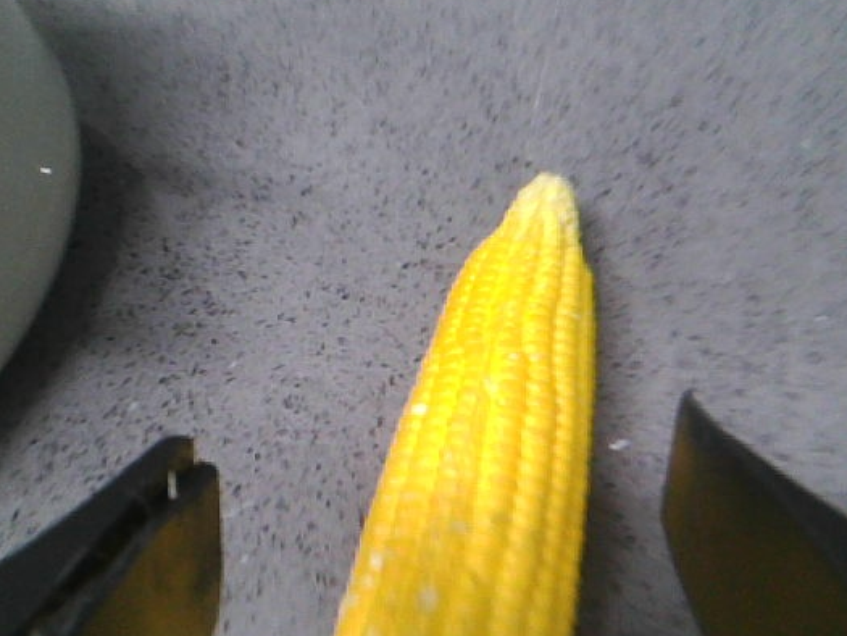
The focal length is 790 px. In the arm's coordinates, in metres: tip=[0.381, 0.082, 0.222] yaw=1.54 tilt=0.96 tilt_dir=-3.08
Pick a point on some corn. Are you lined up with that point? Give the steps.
Corn: pixel (481, 468)
Where the gripper would land if lowered vertically: (482, 582)
Gap right in the image ≈ 0.001 m
Gap up in the image ≈ 0.024 m
Image right, in the arm's axes = (cos(yaw), sin(yaw)) = (cos(1.54), sin(1.54)) = (0.031, 1.000)
Image up, in the arm's axes = (-sin(yaw), cos(yaw)) = (-1.000, 0.031)
Move = gap right × image right + gap up × image up = 0.001 × (0.031, 1.000) + 0.024 × (-1.000, 0.031) = (-0.024, 0.002) m
Target = tip + move = (0.381, 0.082) + (-0.024, 0.002) = (0.357, 0.084) m
Distance to move = √((-0.024)² + 0.002²) = 0.024 m
Lined up (within 0.02 m)? 0.024 ≥ 0.02, so no
